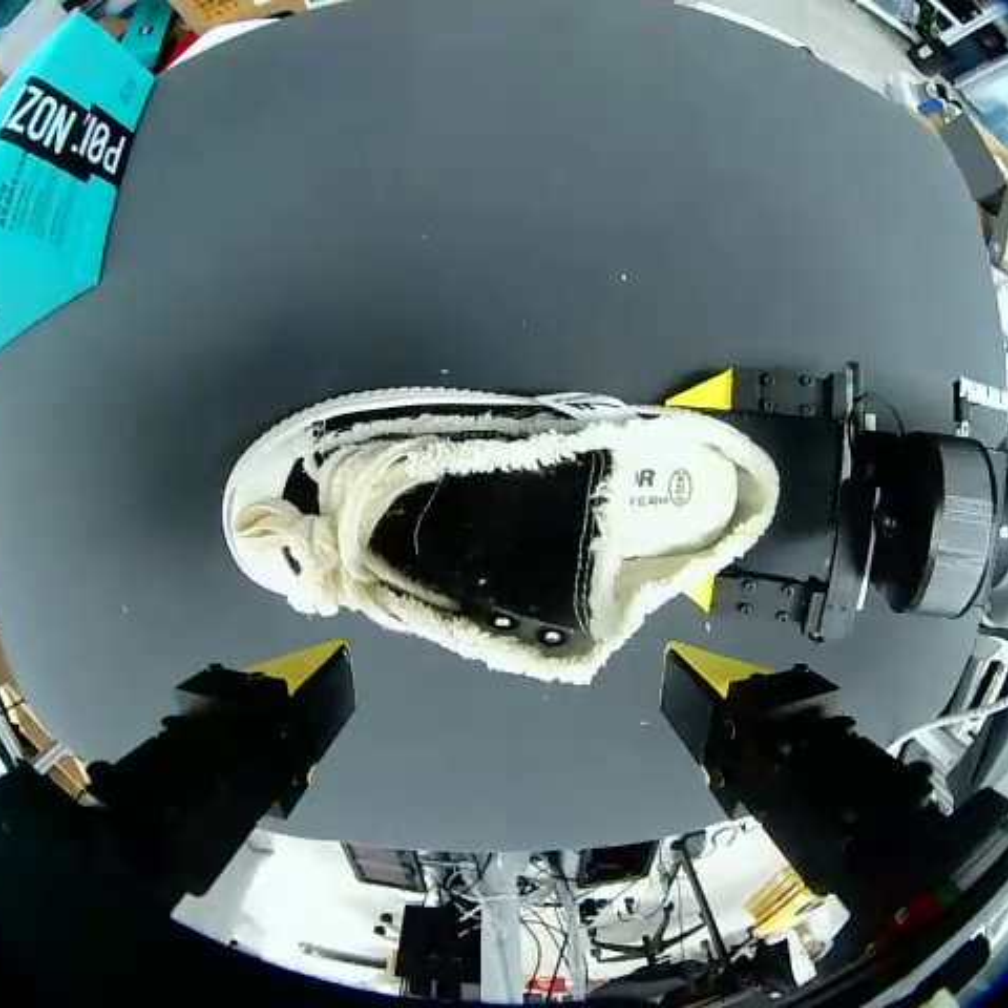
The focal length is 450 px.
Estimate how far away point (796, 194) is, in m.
0.198
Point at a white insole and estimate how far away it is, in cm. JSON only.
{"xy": [670, 492], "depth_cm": 19.8}
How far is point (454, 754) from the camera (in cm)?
24.9
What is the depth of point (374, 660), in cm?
23.7
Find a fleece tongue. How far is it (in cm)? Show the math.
Position in the image: (494, 540)
Opposite edges: (379, 526), (591, 541)
Size in pixels = √((591 - 379)² + (541 - 526)²) = 213 px
True size ≈ 6.9 cm
Depth = focal length · true size / size in pixels = 450 · 6.9 / 213 = 14.6 cm
